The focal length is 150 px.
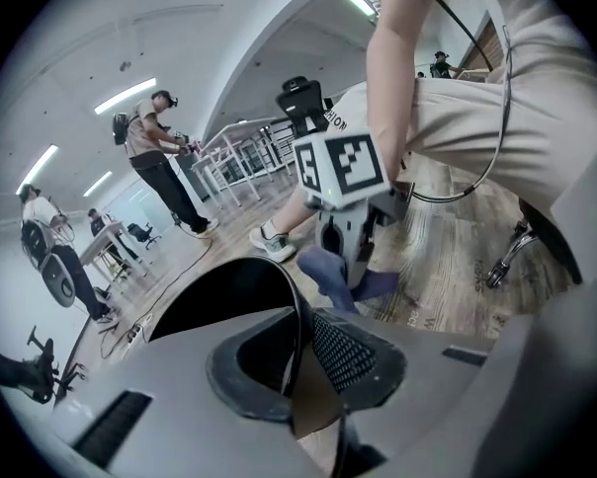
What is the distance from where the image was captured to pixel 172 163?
391.2cm

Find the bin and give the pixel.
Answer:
(296, 315)

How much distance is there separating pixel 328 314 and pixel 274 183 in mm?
2104

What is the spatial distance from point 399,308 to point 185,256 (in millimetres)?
1532

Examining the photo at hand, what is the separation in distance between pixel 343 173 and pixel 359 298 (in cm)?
16.7

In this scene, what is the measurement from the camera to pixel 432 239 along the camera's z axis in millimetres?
360

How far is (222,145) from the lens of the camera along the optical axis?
1.391 metres

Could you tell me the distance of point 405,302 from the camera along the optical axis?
0.277 meters

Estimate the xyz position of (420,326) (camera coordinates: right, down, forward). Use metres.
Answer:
(0.245, 0.180, 0.225)

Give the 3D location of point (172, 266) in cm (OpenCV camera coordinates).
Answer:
(-114.0, 25.0, 112.5)

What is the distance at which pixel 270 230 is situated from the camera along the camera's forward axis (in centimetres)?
53.7

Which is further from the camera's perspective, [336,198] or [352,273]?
[352,273]

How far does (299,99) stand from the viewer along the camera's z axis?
4.278ft

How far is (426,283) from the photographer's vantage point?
0.924 feet

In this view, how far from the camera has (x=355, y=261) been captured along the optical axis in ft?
0.522

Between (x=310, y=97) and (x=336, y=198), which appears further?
(x=310, y=97)

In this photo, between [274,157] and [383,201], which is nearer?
[383,201]

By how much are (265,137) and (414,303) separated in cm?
282.1

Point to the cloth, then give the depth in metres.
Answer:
[333, 275], 0.165 metres
